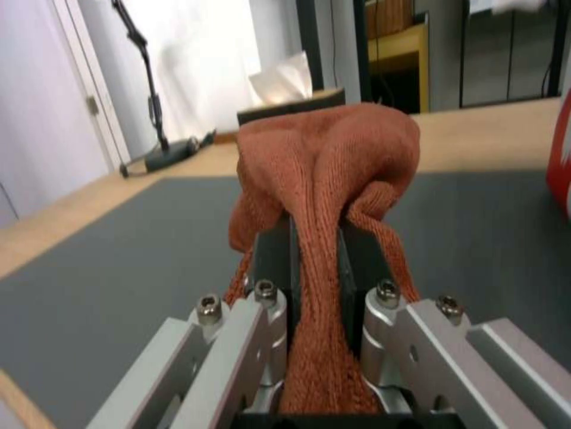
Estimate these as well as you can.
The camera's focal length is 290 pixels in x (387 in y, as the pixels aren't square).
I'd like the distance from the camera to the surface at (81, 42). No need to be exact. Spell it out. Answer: ninety-four centimetres
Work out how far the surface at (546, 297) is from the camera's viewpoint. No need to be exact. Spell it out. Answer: twenty-three centimetres
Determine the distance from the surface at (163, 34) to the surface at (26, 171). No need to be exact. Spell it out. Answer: fifty-two centimetres
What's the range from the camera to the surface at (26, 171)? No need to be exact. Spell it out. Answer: eighty-six centimetres
